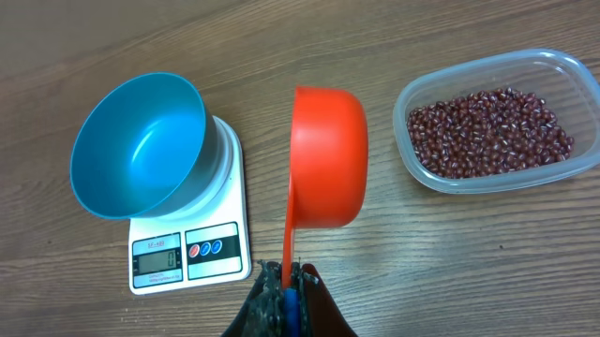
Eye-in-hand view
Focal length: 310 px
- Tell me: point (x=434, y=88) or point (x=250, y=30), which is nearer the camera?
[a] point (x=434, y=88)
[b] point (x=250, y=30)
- [a] point (x=434, y=88)
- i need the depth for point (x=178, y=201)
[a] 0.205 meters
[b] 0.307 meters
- [b] 0.307 meters
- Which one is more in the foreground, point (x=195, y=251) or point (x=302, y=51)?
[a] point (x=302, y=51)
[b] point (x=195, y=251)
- [b] point (x=195, y=251)
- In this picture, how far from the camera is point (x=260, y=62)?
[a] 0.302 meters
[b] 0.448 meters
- [b] 0.448 meters
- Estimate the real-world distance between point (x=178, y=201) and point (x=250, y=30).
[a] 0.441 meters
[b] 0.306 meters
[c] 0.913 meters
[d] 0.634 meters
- [b] 0.306 meters
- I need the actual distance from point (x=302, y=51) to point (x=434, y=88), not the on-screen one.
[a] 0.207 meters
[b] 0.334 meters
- [a] 0.207 meters
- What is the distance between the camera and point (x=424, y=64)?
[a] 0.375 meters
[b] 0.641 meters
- [a] 0.375 meters
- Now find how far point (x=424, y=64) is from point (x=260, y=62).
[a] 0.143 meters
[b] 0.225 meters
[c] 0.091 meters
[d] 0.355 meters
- [b] 0.225 meters
